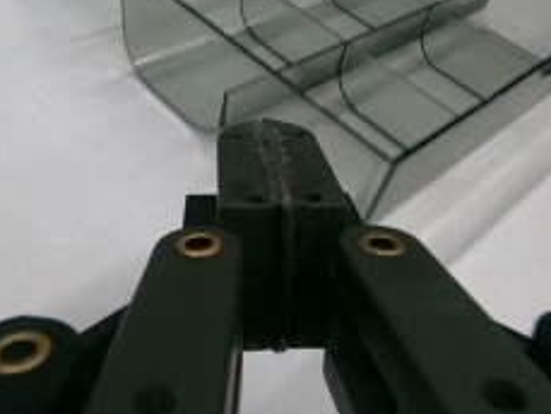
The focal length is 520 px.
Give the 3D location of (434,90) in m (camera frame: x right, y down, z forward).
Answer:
(0.069, -0.051, 0.234)

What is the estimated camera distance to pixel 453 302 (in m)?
0.064

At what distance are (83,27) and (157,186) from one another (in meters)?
0.096

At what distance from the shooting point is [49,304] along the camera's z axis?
137 mm

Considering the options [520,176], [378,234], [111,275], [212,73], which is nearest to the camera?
[378,234]

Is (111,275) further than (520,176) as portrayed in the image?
No

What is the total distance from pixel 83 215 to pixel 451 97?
0.537 ft

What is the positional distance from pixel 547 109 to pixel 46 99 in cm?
21.6

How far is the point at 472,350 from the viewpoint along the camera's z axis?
0.184 feet

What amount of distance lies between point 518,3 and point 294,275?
0.248m

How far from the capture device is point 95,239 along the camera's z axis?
15.3 cm

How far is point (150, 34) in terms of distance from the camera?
0.181m

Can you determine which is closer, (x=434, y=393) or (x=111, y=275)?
(x=434, y=393)

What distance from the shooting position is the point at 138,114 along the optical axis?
19.1 cm

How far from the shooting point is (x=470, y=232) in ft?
0.612

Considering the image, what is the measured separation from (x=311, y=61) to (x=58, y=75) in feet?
0.320

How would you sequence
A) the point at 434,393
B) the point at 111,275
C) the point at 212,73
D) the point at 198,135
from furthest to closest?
the point at 198,135 → the point at 212,73 → the point at 111,275 → the point at 434,393

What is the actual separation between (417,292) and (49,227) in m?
0.121

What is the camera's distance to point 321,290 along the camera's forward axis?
0.257ft

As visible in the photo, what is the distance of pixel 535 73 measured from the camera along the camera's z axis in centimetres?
17.6

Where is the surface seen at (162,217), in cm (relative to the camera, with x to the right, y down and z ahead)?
(-3.6, 0.3, 16.3)

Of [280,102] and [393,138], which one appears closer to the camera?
[280,102]

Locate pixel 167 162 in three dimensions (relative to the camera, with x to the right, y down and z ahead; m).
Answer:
(-0.038, -0.015, 0.178)
